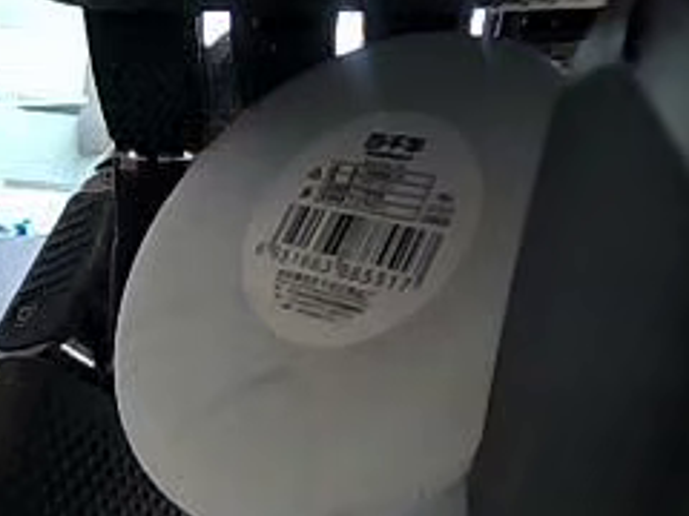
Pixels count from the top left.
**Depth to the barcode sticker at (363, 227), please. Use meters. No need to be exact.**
Close to 0.09 meters.

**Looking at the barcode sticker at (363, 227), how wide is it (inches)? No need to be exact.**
roughly 1 inch

